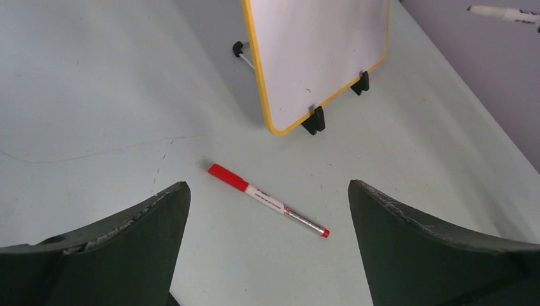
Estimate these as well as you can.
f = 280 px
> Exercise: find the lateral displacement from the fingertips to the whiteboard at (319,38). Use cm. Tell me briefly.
About 6.1 cm right.
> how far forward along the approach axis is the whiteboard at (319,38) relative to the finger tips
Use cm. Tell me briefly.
23.9 cm along the approach axis.
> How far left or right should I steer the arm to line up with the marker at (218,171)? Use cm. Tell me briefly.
Should be 5.1 cm left.
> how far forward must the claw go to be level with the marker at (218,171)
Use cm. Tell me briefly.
Approximately 7.9 cm.
